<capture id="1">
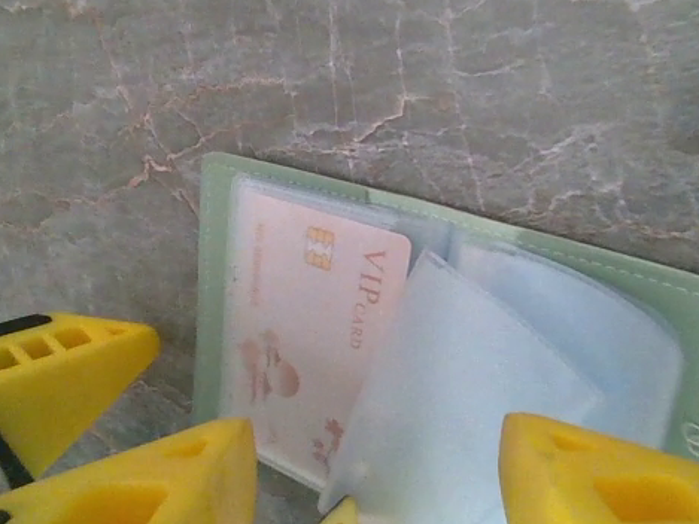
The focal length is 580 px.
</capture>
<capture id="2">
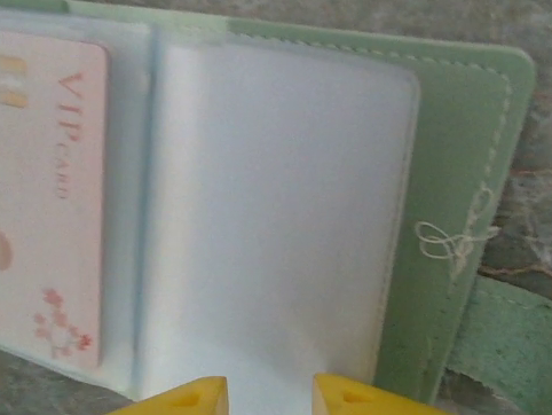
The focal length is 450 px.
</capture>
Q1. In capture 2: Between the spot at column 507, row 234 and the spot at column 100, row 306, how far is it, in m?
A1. 0.098

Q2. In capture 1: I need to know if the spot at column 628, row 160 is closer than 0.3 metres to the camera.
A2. yep

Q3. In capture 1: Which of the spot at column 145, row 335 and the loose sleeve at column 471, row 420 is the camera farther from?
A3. spot at column 145, row 335

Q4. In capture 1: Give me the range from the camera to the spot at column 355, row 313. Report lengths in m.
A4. 0.165

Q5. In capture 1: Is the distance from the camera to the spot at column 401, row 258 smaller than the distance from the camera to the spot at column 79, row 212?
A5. yep

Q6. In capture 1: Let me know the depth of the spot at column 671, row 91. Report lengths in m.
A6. 0.119

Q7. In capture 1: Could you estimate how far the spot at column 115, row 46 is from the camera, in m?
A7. 0.209

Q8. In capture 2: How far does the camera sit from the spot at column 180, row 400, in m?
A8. 0.078

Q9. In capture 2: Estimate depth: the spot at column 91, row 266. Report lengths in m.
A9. 0.113

